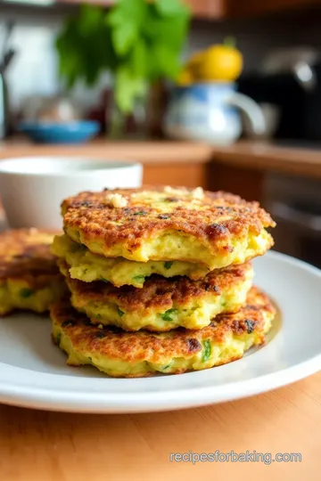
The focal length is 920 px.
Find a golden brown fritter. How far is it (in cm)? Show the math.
Pixel: (161, 345)
Endpoints: (60, 346), (268, 329)
Span in pixels = sqrt((268 - 60)^2 + (346 - 329)^2) = 209 px
Real span: about 8.4 cm
Distance from the camera = focal length * real span / span in pixels = 920 * 8.4 / 209 = 37.0 cm
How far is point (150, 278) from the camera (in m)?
0.379
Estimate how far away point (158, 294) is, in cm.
37.5
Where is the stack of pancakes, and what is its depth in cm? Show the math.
Pixel: (160, 280)
Endpoints: (53, 306), (272, 244)
Span in pixels = sqrt((272 - 53)^2 + (306 - 244)^2) = 228 px
Real span: about 9.3 cm
Distance from the camera = focal length * real span / span in pixels = 920 * 9.3 / 228 = 37.5 cm
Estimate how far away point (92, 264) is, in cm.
38.0
